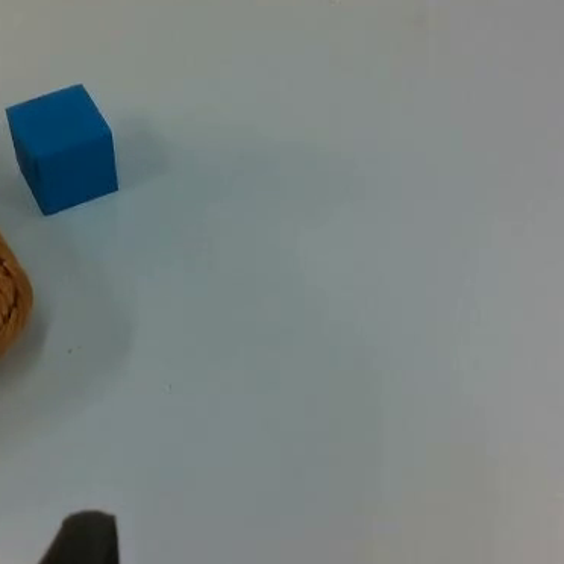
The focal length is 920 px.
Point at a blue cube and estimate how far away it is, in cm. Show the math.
Position in the image: (59, 131)
Edge pixels: (46, 94), (82, 202)
Span in pixels = √((82 − 46)² + (202 − 94)²) = 114 px
Real span ≈ 6.7 cm
Depth = focal length × real span ÷ span in pixels = 920 × 6.7 ÷ 114 = 54.1 cm
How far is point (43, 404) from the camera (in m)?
0.486
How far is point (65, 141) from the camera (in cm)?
53.1
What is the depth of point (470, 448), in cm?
45.8
